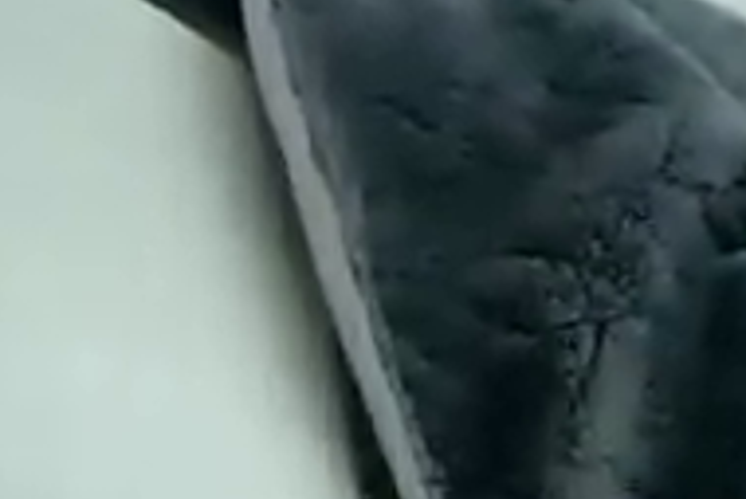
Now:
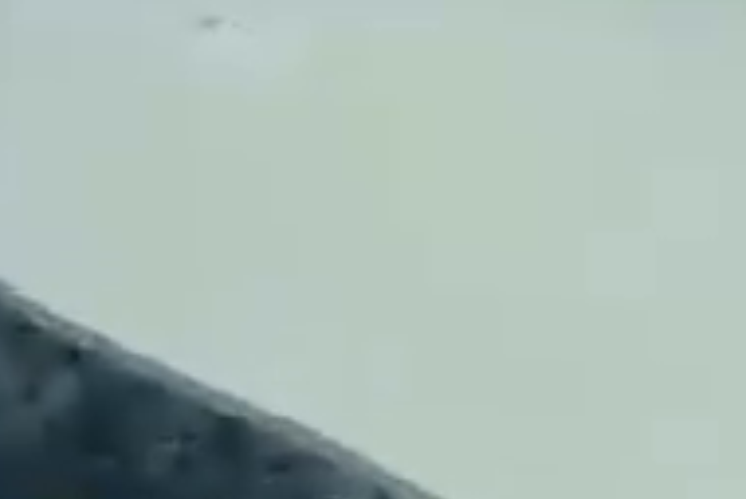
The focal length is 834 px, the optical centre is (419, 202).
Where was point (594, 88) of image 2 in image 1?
out of view
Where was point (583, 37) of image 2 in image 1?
out of view
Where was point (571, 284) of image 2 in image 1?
out of view
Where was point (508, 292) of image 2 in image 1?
out of view
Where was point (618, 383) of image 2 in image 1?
out of view
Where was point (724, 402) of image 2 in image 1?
out of view
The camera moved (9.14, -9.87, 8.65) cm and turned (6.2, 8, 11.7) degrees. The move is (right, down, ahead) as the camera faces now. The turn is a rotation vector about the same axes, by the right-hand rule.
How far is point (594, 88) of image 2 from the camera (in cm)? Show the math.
Same point in image 1: out of view, so can't triangulate
Estimated depth ≈ 40.9 cm
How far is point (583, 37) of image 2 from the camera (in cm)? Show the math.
Same point in image 1: out of view, so can't triangulate
Estimated depth ≈ 46.5 cm
